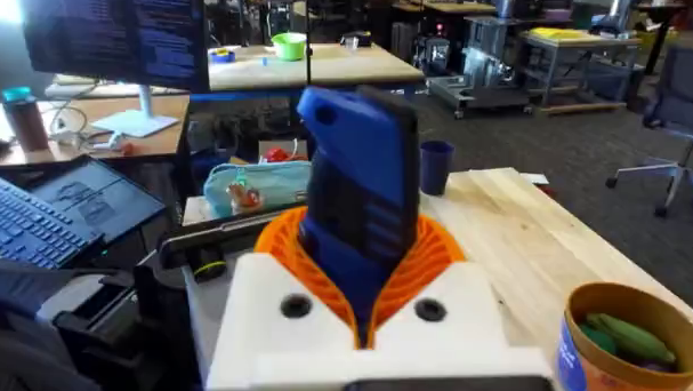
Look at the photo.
**Question:** Say whether the vegetable at [625, 334] is located less than 0.2 metres from the camera that shot this. Return a boolean.
**Answer:** false

**Question:** Does the surface at [692, 86] lie farther from the camera than the bucket at [589, 348]? Return a boolean.
**Answer:** true

**Question:** camera to the surface at [56, 30] distance pls
**Answer:** about 1.33 metres

**Question:** Which is further into the scene, the surface at [242, 129] or the surface at [521, 106]?
**Answer:** the surface at [521, 106]

**Question:** From the camera, how far is the surface at [562, 269]?
**Answer:** about 0.73 metres

**Question:** Compute the depth of the surface at [167, 170] in camera coordinates.
**Answer:** about 1.57 metres

**Question:** Depth reading at the surface at [106, 313]?
**Answer:** about 0.34 metres

**Question:** Any idea how far the bucket at [589, 348] is from the vegetable at [625, 334]?
**Answer:** about 0.07 metres

